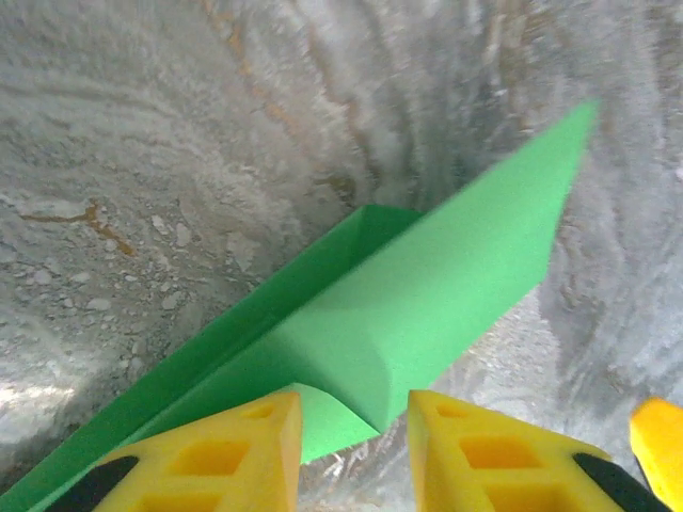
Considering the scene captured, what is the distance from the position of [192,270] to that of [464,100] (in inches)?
3.89

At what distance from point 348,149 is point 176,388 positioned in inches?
3.10

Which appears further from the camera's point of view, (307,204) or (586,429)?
(586,429)

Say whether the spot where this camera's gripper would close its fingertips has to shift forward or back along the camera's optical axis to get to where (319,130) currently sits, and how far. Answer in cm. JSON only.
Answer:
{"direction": "forward", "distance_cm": 1.8}

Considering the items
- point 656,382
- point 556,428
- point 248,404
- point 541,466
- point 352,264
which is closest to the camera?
point 541,466

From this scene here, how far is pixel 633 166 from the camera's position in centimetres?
21.4

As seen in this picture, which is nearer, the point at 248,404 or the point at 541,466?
the point at 541,466

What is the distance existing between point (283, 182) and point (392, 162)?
0.036 meters

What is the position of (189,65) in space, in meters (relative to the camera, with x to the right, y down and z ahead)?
(-0.034, -0.041, 0.089)

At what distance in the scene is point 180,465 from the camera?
0.065 m

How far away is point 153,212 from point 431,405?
7.3 cm

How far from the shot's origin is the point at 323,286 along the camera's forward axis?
0.405 ft

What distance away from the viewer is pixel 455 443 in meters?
0.066

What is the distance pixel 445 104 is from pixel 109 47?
0.093 metres

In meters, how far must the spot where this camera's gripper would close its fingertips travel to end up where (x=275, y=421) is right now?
0.024

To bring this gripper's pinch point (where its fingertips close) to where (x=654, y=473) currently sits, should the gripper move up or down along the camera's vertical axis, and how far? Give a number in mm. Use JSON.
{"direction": "down", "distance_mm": 66}

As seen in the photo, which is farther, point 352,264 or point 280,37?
point 352,264

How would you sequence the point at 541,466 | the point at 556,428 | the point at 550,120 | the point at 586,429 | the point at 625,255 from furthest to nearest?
the point at 586,429
the point at 556,428
the point at 625,255
the point at 550,120
the point at 541,466

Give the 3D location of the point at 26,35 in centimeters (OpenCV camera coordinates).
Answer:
(-5.7, -3.9, 7.4)

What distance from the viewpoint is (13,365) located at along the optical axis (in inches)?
3.51

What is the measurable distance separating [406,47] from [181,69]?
0.203ft

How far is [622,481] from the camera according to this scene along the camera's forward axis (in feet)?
0.184

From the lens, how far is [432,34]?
4.74 inches

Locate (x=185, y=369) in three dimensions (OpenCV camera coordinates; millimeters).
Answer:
(-42, 30, 109)

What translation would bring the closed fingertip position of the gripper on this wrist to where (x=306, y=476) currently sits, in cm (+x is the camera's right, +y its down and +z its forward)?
(-1.6, 4.6, 6.0)

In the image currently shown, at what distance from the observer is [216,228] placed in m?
0.104

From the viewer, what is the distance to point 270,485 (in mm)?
62
